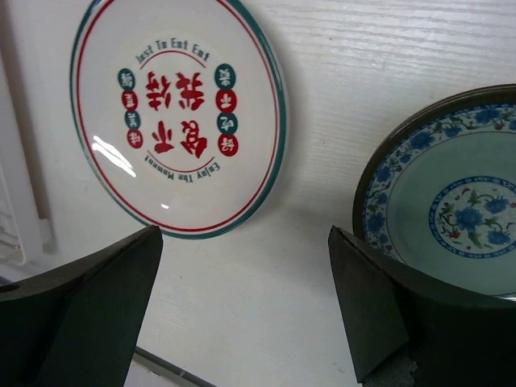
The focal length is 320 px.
Determine whether the dish rack located at [24, 233] is within 10 in of the end-effector fingertips. Return a boolean.

False

Is the fingertip distance to the white plate located at [178, 94] shorter than 3.7 in? Return a boolean.

False

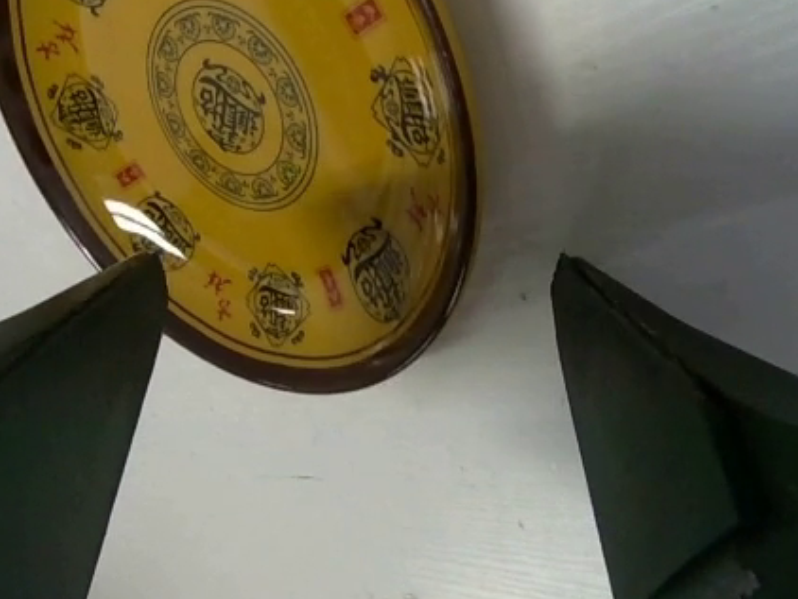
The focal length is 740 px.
Determine whether the yellow patterned plate located at [220, 48] is within 5.6 in of the end-effector fingertips. Return a boolean.

True

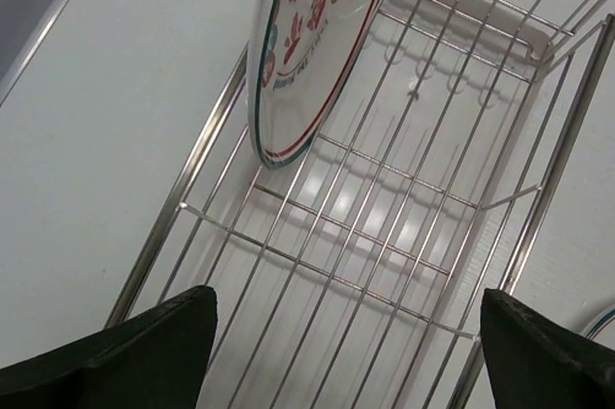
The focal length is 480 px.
Determine whether the dish rack located at [349, 261] is within 6.8 in of the end-effector fingertips. Return a boolean.

False

